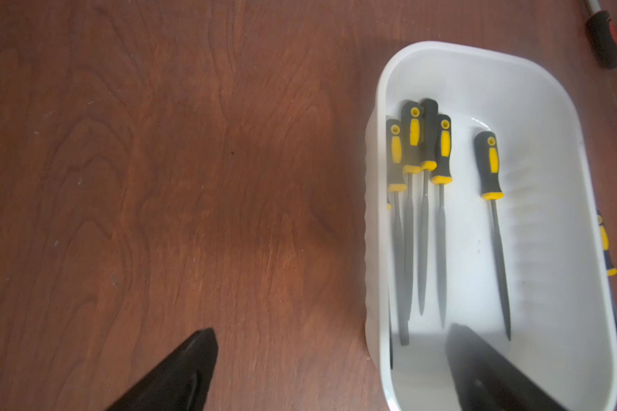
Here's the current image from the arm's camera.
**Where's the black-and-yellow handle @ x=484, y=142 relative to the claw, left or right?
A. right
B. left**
A. right

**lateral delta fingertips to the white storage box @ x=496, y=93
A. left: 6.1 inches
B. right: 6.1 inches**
B. right: 6.1 inches

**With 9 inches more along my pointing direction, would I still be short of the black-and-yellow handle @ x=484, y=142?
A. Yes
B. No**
B. No

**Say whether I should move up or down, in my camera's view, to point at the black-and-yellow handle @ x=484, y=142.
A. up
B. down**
A. up

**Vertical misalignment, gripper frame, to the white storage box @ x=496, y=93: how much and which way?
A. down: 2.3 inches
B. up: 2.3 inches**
B. up: 2.3 inches

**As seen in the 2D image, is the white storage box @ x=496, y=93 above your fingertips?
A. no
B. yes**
B. yes

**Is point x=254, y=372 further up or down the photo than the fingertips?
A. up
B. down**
B. down

